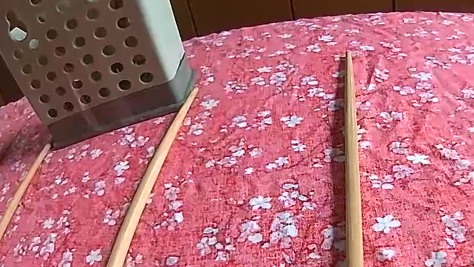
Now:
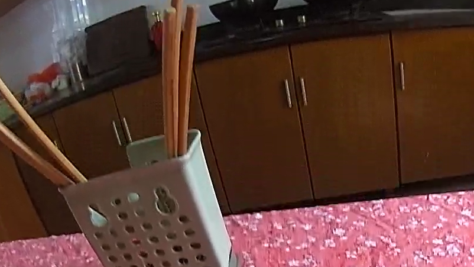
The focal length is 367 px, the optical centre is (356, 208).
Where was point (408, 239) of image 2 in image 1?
[416, 45]
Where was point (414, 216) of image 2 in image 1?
[422, 27]
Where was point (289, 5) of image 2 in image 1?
out of view
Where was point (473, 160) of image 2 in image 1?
hidden
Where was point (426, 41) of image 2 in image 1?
out of view
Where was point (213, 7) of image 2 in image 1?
out of view
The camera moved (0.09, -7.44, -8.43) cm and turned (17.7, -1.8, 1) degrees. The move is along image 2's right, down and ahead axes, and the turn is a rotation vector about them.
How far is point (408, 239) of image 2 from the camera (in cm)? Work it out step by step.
Same point in image 1: (416, 45)
Lens distortion: too large to triangulate
Estimated depth ≈ 37.5 cm
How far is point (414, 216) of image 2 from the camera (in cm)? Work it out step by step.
Same point in image 1: (422, 27)
Lens distortion: too large to triangulate
Estimated depth ≈ 41.0 cm
